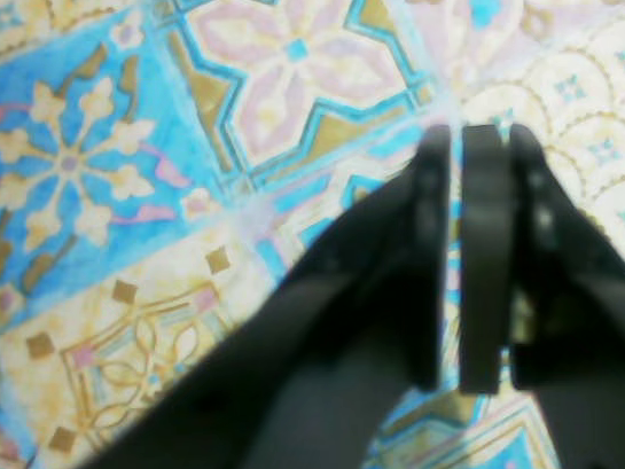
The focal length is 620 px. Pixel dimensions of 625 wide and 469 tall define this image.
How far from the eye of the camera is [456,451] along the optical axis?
0.220 metres

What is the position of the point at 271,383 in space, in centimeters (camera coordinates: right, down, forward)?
(-0.4, 1.5, 6.8)

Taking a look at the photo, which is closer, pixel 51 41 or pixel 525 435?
pixel 525 435

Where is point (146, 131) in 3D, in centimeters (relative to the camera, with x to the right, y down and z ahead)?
(-5.8, -3.8, 25.0)

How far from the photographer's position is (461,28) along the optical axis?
0.232 m

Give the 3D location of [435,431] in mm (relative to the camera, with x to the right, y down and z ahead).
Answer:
(44, 70, 222)

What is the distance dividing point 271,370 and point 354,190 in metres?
0.167

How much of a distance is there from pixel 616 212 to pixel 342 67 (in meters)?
0.118

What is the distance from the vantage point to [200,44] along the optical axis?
0.819 ft

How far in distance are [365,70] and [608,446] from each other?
191 mm

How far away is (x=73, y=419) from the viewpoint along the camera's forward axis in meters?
0.243

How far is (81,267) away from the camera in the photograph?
24.9 centimetres

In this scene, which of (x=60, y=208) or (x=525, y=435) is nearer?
(x=525, y=435)

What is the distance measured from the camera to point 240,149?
243mm

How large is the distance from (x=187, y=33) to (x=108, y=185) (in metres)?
0.063

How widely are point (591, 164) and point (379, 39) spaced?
0.094 metres

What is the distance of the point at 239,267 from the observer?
9.35 inches

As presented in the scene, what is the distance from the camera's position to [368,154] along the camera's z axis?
23.4cm

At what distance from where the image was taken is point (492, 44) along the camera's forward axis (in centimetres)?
22.9

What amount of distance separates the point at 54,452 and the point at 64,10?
15.8cm
